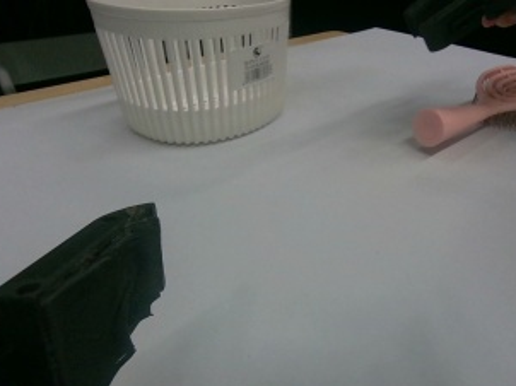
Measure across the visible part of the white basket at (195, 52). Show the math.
Actual size ≈ 13.5 cm
Edges: (111, 71), (284, 71)
Apparent size = 284 - 111 = 173 px
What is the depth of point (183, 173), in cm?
27.1
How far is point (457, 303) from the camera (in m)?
0.186
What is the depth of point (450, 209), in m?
0.250
